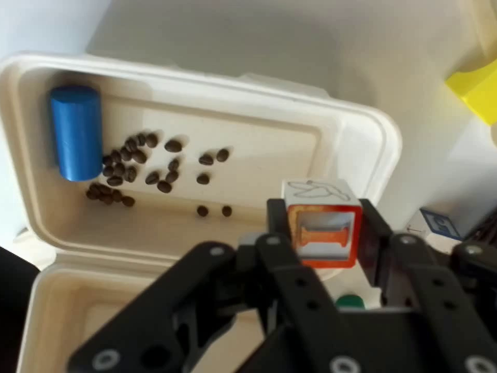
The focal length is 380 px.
The longest measurement of the blue cylinder at pixel 75,99 is around 0.06 m.
The estimated depth of the blue cylinder at pixel 75,99 from the camera is 0.24 m.
